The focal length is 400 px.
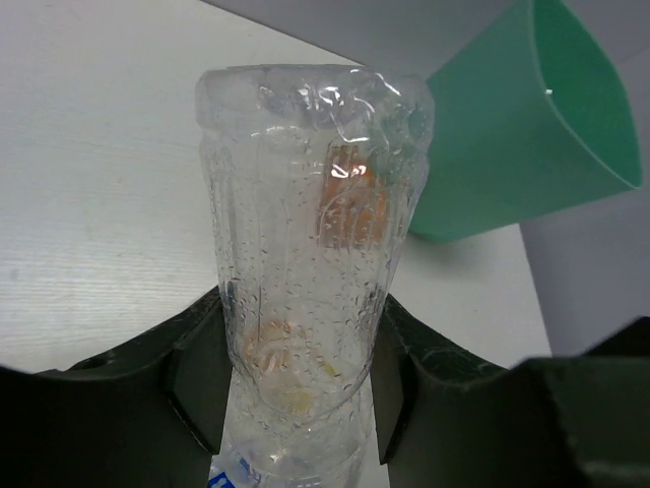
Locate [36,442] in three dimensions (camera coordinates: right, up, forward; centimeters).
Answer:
(-3.0, -2.1, 4.3)

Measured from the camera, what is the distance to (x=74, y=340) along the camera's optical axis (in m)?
0.324

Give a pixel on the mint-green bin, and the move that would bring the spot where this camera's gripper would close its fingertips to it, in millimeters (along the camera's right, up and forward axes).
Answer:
(528, 132), offset (205, 125, 223)

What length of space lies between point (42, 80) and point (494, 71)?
1.427ft

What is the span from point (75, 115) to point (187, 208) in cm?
13.3

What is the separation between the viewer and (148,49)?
434 mm

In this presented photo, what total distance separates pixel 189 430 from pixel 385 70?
0.673 metres

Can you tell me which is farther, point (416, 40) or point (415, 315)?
point (416, 40)

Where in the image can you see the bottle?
(310, 224)

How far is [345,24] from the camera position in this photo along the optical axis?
21.93 inches

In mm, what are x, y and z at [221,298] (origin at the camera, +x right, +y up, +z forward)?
(-29, -15, 121)

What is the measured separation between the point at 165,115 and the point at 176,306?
204mm

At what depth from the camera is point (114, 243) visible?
1.185 feet

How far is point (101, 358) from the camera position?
0.273ft

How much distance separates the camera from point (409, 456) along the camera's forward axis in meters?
0.068

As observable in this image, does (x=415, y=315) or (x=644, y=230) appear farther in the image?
(x=644, y=230)

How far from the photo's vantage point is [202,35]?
47.8 cm

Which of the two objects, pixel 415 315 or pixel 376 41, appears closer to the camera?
pixel 415 315

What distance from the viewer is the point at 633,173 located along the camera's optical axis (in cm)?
43.7
